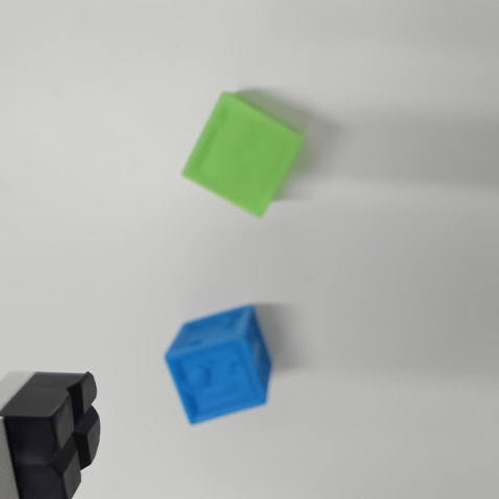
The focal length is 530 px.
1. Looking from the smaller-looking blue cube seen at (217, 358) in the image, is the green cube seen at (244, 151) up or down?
Up
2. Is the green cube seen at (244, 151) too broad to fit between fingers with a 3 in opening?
No
